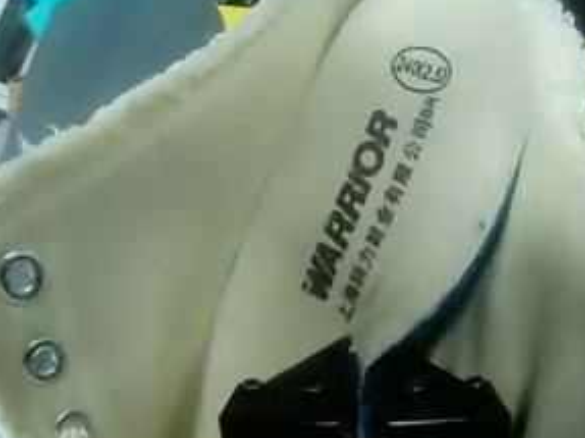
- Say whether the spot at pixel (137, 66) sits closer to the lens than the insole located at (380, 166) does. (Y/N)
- N
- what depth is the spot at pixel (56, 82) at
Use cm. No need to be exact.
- about 33 cm
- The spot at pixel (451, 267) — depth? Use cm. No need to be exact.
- about 9 cm
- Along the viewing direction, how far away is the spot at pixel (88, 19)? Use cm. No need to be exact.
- about 31 cm
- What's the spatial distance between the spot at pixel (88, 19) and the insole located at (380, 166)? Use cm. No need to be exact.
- about 33 cm
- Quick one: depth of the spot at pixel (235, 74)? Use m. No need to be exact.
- about 0.09 m
